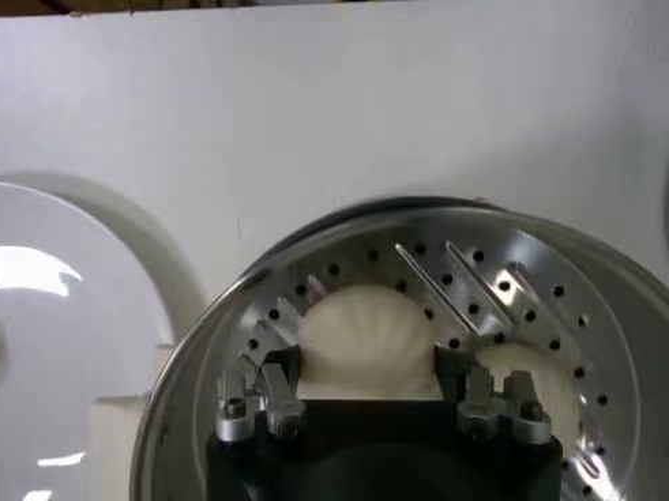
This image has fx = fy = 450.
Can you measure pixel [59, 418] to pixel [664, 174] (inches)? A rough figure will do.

24 in

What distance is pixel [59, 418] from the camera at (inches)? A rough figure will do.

17 in

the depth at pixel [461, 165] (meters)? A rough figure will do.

0.40 m

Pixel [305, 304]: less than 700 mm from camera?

yep

